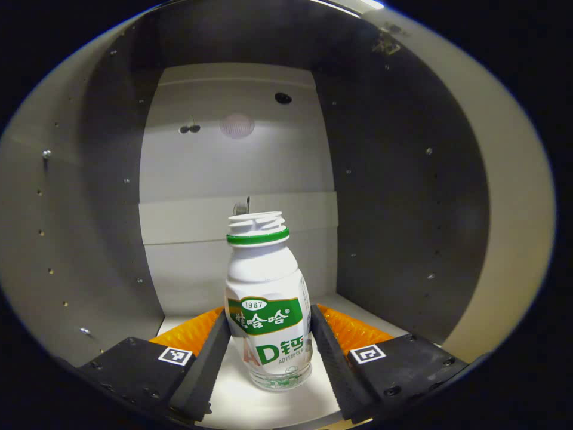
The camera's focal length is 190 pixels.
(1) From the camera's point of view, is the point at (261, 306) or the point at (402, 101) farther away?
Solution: The point at (402, 101) sits farther back.
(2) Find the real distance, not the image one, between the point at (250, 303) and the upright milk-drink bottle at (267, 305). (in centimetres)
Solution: Best guess: 0.9 cm.
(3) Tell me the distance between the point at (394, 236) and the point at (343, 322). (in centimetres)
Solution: Somewhere around 18.9 cm.
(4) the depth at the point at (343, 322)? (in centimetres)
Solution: Around 10.4 cm.
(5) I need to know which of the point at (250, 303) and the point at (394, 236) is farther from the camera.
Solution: I think the point at (394, 236).
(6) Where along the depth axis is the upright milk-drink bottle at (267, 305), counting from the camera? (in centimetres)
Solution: That's 9.4 cm.
